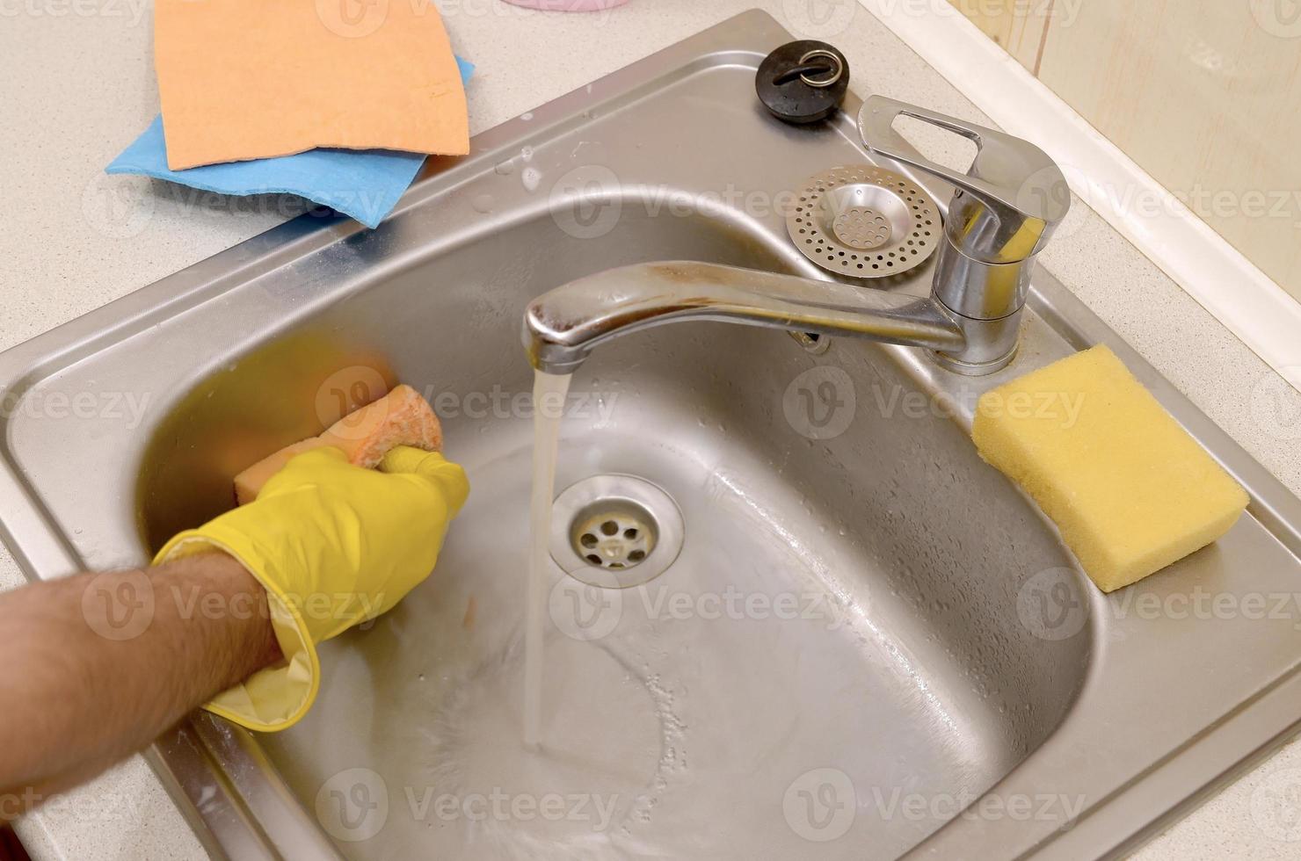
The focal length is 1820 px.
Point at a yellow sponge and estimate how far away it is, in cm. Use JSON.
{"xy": [1108, 466], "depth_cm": 86.4}
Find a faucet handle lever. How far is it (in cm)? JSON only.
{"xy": [986, 190], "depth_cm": 81.4}
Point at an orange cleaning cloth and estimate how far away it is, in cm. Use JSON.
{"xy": [358, 437], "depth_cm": 98.4}
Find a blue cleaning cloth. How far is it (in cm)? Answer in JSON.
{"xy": [292, 175], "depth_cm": 95.0}
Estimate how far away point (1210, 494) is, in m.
0.85
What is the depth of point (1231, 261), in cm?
94.3
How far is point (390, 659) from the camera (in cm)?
97.9
